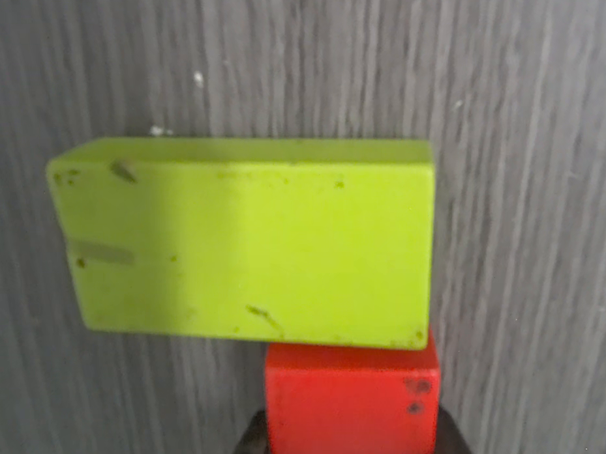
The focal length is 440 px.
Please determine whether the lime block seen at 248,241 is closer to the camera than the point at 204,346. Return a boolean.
true
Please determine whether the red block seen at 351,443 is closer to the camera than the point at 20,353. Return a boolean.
true
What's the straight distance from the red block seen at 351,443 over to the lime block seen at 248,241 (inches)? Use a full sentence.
The 3D distance between the red block seen at 351,443 and the lime block seen at 248,241 comes to 1.5 inches.
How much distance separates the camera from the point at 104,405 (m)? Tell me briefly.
The depth of the point at 104,405 is 0.109 metres.
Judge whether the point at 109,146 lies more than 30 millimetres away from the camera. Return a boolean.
true
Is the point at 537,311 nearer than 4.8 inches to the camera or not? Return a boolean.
true
